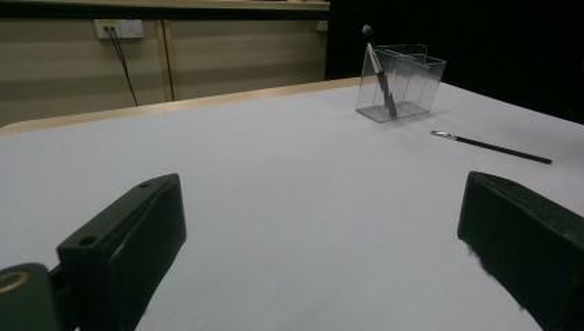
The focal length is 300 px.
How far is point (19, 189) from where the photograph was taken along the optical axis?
0.874 feet

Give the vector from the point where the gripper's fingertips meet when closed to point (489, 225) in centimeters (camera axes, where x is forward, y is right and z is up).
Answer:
(-2.9, 4.6, -0.9)

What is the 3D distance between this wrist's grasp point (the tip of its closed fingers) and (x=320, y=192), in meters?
0.18

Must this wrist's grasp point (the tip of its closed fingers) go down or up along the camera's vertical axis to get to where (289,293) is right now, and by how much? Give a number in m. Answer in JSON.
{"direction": "down", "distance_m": 0.077}

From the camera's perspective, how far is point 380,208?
0.28 meters

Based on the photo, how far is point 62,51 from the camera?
1151mm

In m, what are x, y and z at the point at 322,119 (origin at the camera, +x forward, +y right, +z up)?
(0.452, 0.046, 0.070)

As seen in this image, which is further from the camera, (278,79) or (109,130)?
(278,79)

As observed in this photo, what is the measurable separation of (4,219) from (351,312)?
27.4 cm

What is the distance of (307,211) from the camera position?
27.0 centimetres

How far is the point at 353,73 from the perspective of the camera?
137.0 centimetres

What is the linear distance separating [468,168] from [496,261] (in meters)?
0.32

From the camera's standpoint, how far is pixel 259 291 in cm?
19.8

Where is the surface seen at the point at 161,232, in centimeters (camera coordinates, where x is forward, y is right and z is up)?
(7.8, -3.4, -1.7)

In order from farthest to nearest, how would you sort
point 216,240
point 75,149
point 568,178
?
point 568,178
point 75,149
point 216,240

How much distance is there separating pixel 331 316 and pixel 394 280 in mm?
57

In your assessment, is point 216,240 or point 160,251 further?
point 216,240

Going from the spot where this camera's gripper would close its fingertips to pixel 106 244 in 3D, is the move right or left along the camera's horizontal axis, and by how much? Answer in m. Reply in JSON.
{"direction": "left", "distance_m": 0.046}

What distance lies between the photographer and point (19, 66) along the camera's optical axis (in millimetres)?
1104

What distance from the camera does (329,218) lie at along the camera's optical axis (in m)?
0.26

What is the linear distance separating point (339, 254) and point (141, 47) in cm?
141.0

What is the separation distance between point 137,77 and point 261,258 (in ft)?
4.60

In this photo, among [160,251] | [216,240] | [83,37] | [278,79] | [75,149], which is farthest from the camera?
[278,79]

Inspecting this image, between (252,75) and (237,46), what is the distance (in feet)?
0.59

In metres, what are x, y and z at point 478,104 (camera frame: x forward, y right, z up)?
(0.566, 0.355, 0.118)

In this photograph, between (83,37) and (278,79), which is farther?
(278,79)

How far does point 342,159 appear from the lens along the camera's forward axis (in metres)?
0.35
